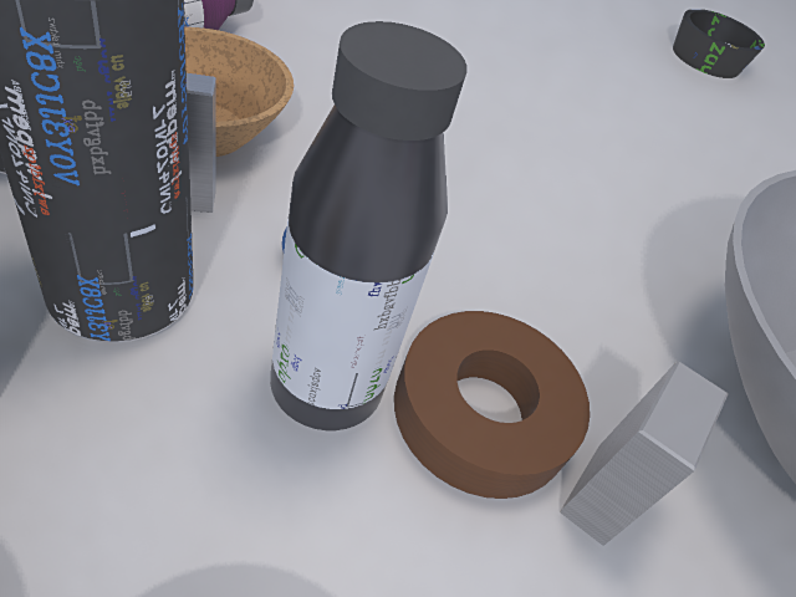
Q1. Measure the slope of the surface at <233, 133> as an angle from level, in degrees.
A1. Approximately 61°

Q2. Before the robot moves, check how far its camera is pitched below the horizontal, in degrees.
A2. Approximately 47°

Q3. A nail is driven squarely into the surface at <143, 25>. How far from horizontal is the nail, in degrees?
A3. Approximately 0°

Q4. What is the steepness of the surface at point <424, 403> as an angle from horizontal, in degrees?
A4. Approximately 0°

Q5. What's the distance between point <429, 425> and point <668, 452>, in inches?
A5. Approximately 3.0in

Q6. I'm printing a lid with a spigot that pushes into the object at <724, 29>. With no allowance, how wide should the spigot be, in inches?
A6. Approximately 2.3in

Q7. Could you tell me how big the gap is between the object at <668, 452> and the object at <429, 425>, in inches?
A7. Approximately 0.3in

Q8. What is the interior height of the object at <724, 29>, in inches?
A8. Approximately 0.8in

